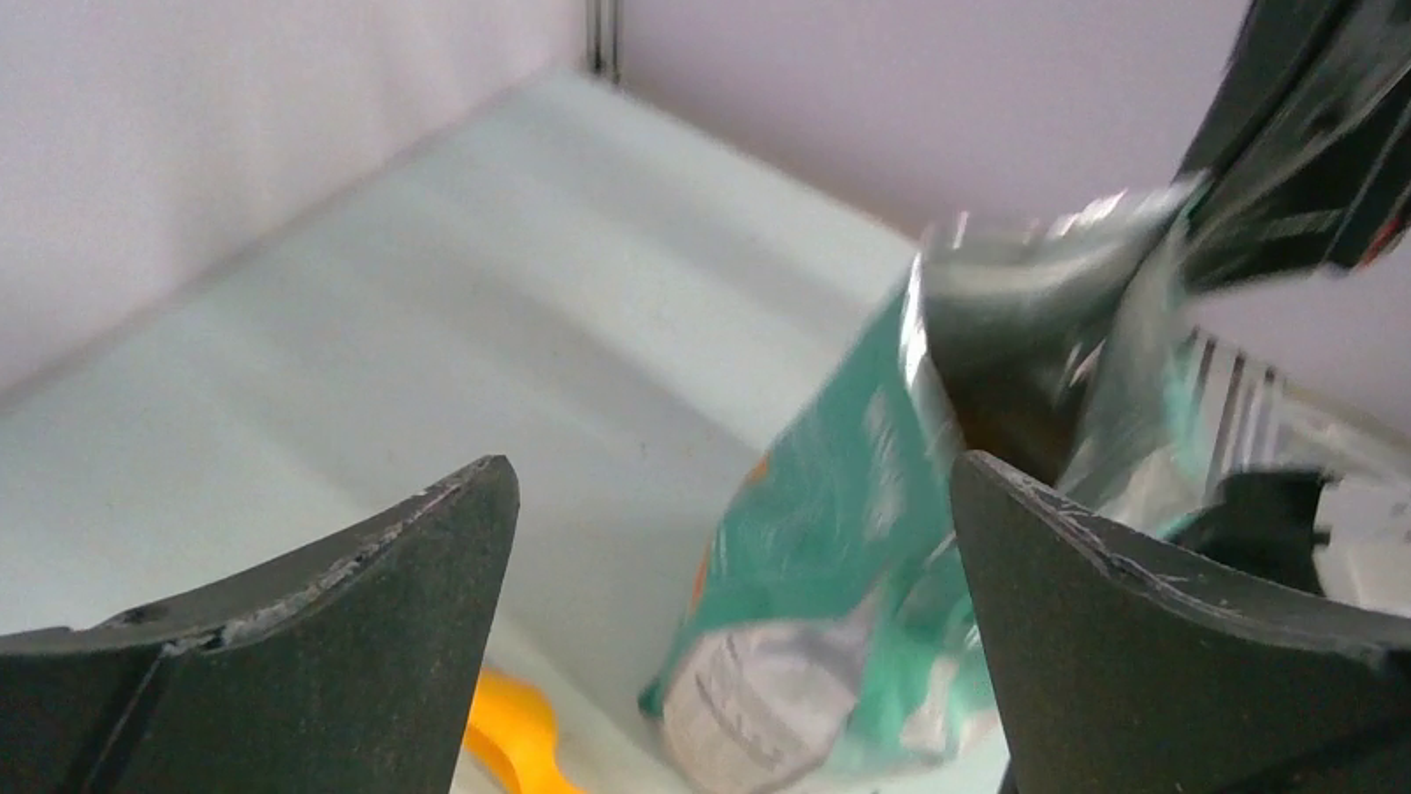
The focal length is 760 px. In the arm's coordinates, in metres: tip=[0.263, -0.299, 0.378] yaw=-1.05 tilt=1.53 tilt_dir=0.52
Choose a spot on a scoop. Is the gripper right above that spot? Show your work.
Scoop: at (512, 745)
Where the gripper would land: (652, 793)
Gap right in the image ≈ -0.078 m
Gap up in the image ≈ 0.013 m
Image right, in the arm's axes = (cos(yaw), sin(yaw)) = (cos(-1.05), sin(-1.05)) = (0.498, -0.867)
Image up, in the arm's axes = (-sin(yaw), cos(yaw)) = (0.867, 0.498)
Move = gap right × image right + gap up × image up = -0.078 × (0.498, -0.867) + 0.013 × (0.867, 0.498) = (-0.028, 0.074) m
Target = tip + move = (0.263, -0.299) + (-0.028, 0.074) = (0.235, -0.225) m
Length of the move = √((-0.028)² + 0.074²) = 0.079 m
Lined up (within 0.02 m)? 0.079 ≥ 0.02, so no
